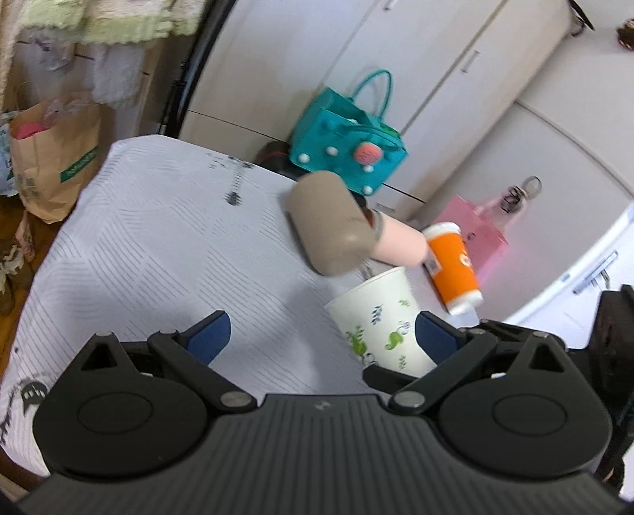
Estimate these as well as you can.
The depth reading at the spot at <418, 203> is 125.1 cm.
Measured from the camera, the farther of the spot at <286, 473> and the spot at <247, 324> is the spot at <247, 324>.
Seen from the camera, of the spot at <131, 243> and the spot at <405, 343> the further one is the spot at <131, 243>.
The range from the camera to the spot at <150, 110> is 86.5 cm.
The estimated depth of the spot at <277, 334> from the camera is 24.6 cm.
